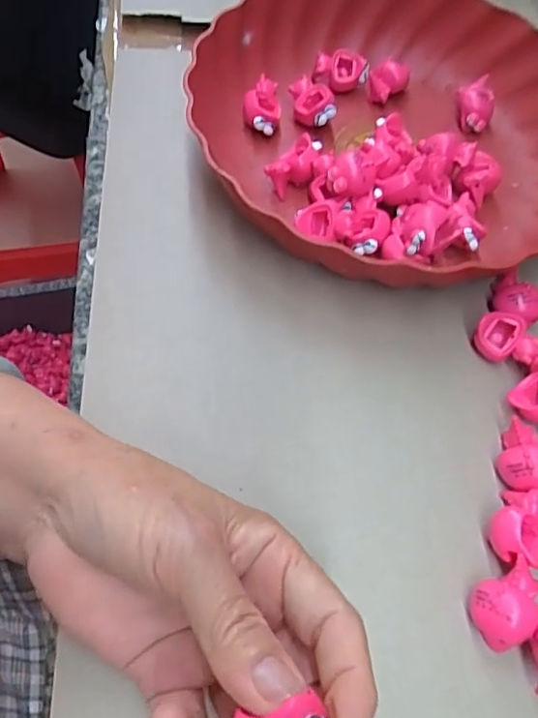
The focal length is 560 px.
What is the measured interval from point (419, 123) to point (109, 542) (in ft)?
1.218

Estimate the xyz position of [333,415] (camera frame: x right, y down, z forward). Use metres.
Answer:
(0.032, 0.028, 0.275)

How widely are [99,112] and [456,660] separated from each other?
37.3cm

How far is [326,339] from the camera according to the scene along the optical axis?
29.5cm

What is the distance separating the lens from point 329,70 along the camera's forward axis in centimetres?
38.1

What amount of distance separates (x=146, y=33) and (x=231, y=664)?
1.367 ft

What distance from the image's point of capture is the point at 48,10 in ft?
2.258

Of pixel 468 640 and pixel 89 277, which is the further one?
pixel 89 277

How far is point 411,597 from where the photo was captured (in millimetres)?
240

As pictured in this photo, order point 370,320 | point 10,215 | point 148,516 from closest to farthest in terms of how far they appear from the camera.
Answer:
point 148,516, point 370,320, point 10,215

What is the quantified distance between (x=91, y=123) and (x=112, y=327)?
16.5 cm

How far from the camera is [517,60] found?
38.5 centimetres

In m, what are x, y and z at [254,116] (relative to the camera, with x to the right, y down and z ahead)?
(-0.009, -0.151, 0.348)

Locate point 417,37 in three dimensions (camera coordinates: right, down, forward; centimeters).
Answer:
(10.9, -23.6, 40.9)

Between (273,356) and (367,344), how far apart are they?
5.1 cm

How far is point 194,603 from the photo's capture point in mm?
166

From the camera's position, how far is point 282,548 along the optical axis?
7.72 inches

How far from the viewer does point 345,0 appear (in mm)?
393

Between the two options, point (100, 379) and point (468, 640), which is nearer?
point (468, 640)

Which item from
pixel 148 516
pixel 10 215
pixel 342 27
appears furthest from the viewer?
pixel 10 215

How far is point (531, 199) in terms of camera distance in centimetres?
35.4

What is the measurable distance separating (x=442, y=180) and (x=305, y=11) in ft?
0.551

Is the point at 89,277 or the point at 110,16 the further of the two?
the point at 110,16
